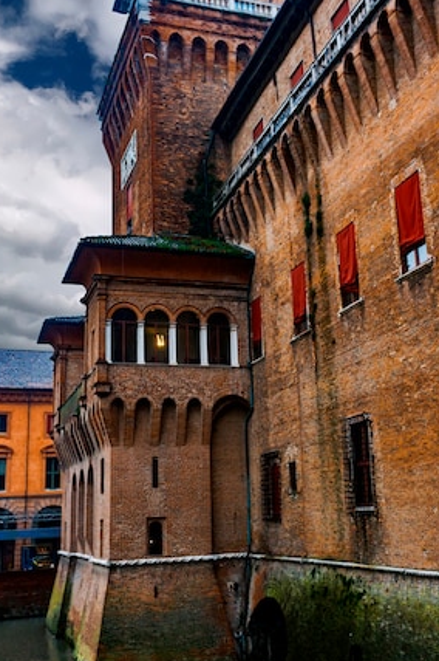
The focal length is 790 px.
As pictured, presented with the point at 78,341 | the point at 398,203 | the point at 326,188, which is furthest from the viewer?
the point at 78,341

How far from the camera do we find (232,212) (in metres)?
24.3

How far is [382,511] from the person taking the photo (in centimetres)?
1530

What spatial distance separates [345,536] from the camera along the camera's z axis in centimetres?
1670

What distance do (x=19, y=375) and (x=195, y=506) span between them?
28.0 m

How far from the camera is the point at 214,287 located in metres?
23.2

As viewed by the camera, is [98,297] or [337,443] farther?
[98,297]

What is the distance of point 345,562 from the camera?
54.2 feet

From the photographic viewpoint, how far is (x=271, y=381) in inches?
841

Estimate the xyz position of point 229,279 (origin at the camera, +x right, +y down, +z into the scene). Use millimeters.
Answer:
(302, -1517, 23351)

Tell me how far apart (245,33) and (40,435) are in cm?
2615

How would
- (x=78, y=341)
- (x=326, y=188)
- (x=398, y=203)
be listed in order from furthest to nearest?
(x=78, y=341) > (x=326, y=188) > (x=398, y=203)

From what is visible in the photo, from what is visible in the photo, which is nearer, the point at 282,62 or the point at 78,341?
the point at 282,62

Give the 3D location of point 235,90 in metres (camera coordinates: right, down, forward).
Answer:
(0.52, -7.72, 25.25)

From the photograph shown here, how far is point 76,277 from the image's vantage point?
24.8 metres

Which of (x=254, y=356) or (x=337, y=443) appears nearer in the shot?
(x=337, y=443)

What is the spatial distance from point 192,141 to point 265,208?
23.0 ft

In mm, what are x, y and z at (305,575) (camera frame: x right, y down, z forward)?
(2000, 5686, 18310)

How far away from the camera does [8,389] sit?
44994 millimetres

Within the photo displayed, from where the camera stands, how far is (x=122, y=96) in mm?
31473

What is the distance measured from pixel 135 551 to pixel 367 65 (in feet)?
44.1

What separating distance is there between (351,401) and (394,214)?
4.10 m

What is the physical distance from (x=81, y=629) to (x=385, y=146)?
1597 centimetres
